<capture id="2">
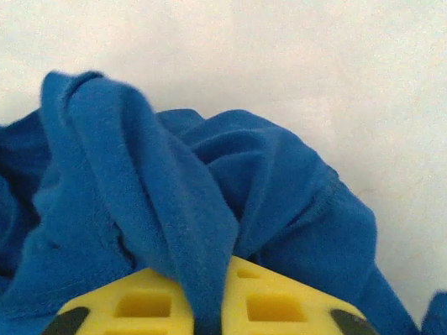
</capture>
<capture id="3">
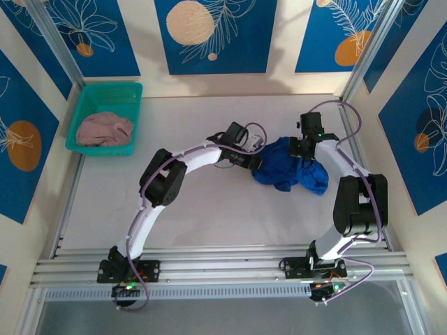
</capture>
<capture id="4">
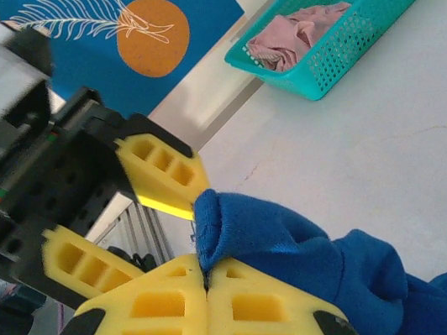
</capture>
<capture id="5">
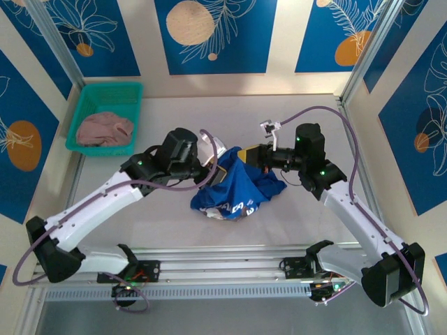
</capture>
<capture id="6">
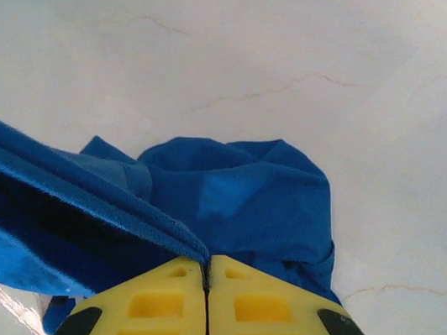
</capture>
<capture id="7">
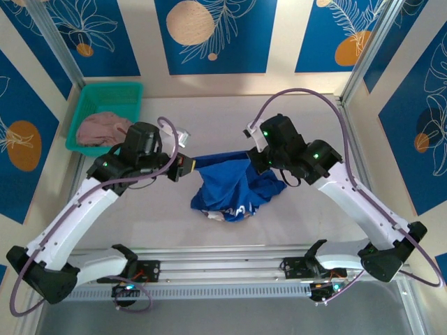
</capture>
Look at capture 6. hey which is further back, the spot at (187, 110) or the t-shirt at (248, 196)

The spot at (187, 110), it's more distant.

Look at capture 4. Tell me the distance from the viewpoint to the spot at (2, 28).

I'd estimate 0.107 metres.

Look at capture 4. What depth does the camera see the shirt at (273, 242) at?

I'd say 0.104 metres.

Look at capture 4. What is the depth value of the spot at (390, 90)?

About 0.504 metres from the camera.

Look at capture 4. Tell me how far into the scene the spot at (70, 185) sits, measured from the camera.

Somewhere near 0.167 metres.

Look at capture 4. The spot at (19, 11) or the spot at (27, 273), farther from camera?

The spot at (19, 11) sits farther back.

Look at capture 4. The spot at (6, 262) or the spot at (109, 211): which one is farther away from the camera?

The spot at (109, 211) is further away.

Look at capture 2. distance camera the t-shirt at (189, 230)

Somewhere near 0.072 metres.

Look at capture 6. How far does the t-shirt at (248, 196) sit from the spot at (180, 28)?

0.253 metres or so.

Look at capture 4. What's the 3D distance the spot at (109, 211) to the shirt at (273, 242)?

That's roughly 0.779 metres.

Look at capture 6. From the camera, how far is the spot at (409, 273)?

It's about 0.376 metres away.

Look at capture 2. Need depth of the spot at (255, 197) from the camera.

Its depth is about 0.113 metres.

